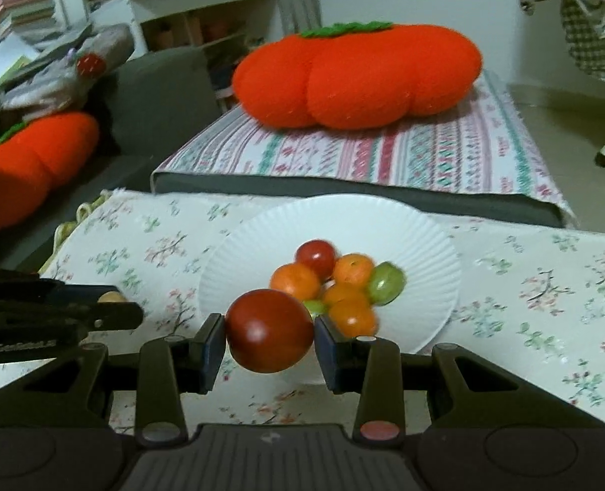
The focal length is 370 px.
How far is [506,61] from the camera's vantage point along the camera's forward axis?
4.778ft

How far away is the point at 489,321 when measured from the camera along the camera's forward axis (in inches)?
10.80

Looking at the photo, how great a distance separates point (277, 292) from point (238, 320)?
2.0 centimetres

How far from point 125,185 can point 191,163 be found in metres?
0.136

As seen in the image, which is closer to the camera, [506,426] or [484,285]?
[506,426]

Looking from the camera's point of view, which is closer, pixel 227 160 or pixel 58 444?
pixel 58 444

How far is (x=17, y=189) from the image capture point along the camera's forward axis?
0.397m

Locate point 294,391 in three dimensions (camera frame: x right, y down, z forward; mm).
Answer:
(-5, 105, 253)

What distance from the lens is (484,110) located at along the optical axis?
466 millimetres

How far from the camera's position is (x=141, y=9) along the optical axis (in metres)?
0.940

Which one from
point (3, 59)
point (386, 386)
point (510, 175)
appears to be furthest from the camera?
point (3, 59)

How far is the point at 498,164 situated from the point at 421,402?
0.279m

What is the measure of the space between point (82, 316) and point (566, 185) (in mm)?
1268

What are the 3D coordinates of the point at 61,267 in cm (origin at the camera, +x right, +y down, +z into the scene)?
(-30.0, 3.0, 39.3)

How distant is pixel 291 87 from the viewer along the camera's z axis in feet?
1.349

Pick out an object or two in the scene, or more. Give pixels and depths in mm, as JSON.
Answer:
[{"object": "dark red tomato", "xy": [269, 329], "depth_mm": 135}, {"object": "plate", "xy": [422, 247], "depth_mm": 306}, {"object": "grey sofa", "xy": [153, 97], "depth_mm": 564}]

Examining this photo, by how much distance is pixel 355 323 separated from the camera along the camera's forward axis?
0.244 m

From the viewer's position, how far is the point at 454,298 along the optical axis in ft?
0.797
